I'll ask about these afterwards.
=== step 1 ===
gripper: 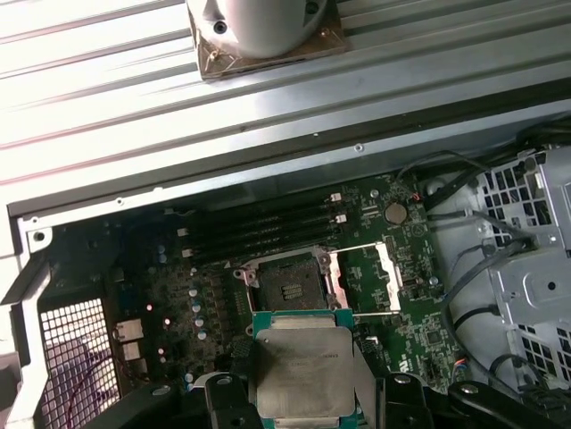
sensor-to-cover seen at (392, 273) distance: 0.294 meters
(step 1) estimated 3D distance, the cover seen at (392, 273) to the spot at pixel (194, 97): 0.266 meters
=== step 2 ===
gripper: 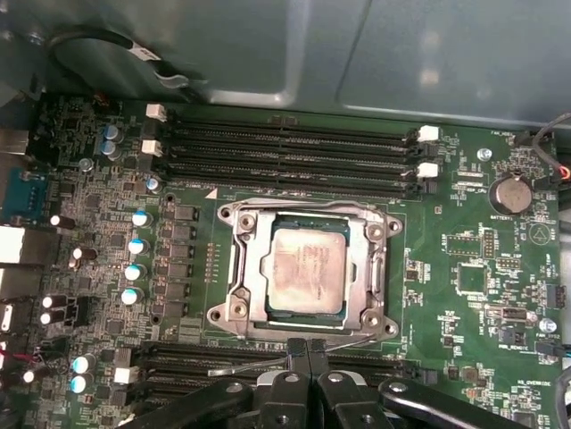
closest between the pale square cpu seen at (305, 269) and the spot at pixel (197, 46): the spot at pixel (197, 46)
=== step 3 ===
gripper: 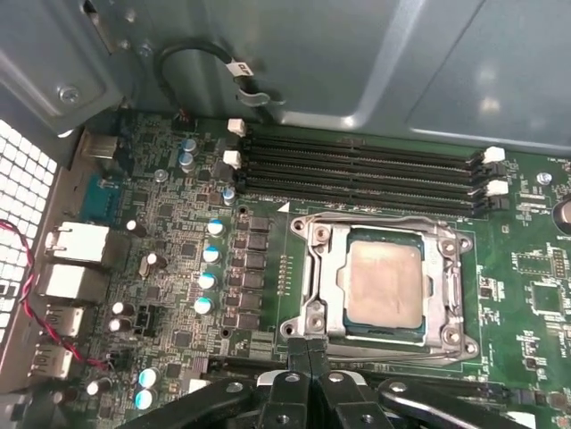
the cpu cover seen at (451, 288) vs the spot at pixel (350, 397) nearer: the spot at pixel (350, 397)
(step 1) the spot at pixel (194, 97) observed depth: 0.375 meters
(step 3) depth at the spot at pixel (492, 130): 0.204 meters
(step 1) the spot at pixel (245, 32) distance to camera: 0.335 meters
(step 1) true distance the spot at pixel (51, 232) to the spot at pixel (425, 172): 0.325 meters
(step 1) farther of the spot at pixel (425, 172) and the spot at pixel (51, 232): the spot at pixel (425, 172)
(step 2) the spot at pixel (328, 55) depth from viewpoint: 0.154 meters
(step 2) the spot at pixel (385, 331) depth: 0.191 meters
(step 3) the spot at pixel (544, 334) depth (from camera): 0.186 meters
